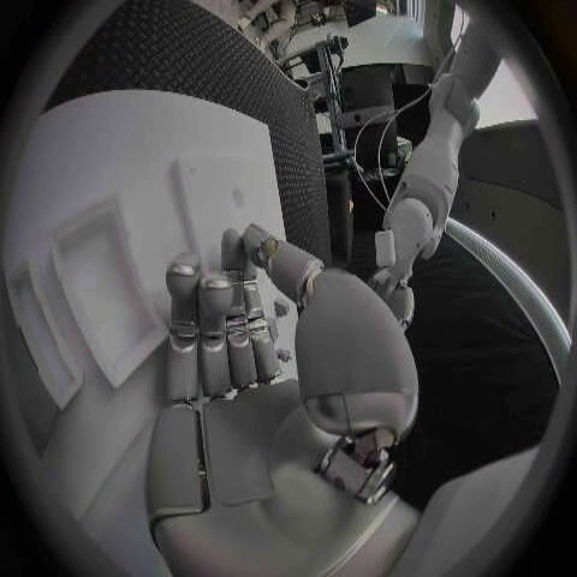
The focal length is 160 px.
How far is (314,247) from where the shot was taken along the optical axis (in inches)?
16.29

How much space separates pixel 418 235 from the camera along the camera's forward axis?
0.610 ft

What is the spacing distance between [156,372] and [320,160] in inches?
23.08

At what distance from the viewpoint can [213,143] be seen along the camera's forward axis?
11.1 centimetres

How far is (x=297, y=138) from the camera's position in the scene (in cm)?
29.2

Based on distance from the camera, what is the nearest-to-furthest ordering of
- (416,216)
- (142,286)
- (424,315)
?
(142,286)
(416,216)
(424,315)

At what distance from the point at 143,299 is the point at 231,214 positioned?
9.3 cm

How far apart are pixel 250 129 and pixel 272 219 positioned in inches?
3.82

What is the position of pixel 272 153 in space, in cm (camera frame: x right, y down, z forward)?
(-1.6, -15.3, 19.9)

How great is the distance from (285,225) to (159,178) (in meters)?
0.199

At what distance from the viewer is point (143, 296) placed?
0.075 meters

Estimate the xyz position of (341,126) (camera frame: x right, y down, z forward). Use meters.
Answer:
(0.388, -0.861, 0.833)

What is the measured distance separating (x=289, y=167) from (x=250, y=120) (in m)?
0.119

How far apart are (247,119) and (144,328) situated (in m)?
0.197

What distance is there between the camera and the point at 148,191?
72 mm

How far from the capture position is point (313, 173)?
0.396m

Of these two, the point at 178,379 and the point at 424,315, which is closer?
the point at 178,379

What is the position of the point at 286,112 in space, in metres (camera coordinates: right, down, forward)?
(0.006, -0.273, 0.243)

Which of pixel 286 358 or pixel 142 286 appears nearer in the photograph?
pixel 142 286

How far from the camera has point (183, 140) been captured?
8.6 cm

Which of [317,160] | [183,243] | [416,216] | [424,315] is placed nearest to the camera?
[183,243]

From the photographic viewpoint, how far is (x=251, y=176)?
0.161 meters

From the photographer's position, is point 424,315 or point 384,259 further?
point 424,315
